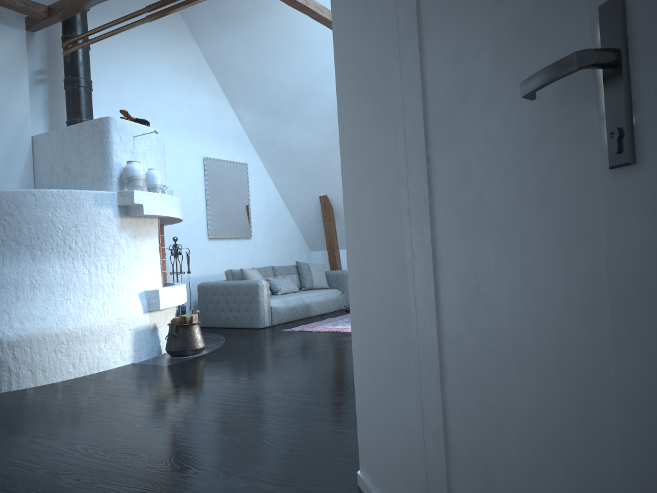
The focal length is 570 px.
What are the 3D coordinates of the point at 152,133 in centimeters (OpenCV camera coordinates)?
(-182, -117, 589)

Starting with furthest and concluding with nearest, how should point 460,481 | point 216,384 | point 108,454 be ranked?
point 216,384
point 108,454
point 460,481

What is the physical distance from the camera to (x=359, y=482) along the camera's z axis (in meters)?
2.17

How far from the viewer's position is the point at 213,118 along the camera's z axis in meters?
8.53

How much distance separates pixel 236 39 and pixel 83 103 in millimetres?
2725

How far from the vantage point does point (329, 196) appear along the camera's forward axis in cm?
943

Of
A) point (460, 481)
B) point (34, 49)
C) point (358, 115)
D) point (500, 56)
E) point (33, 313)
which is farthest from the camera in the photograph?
point (34, 49)

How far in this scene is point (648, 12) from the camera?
2.20 feet

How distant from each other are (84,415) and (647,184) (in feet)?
11.7

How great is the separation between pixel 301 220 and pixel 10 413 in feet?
22.3

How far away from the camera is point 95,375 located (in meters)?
4.74

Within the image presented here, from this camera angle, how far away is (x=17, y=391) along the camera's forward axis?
14.2 ft

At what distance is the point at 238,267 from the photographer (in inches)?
347

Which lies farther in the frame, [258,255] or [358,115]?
[258,255]

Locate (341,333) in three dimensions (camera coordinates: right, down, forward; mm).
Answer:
(139, 967, 6331)

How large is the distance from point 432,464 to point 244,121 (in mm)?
8134

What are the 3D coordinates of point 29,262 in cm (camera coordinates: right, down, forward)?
(-249, 14, 475)

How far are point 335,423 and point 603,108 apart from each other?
253cm

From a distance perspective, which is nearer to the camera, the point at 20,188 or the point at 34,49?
the point at 20,188

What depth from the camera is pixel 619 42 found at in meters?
0.71

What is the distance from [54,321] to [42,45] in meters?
3.40

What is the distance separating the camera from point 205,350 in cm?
578

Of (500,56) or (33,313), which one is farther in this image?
(33,313)
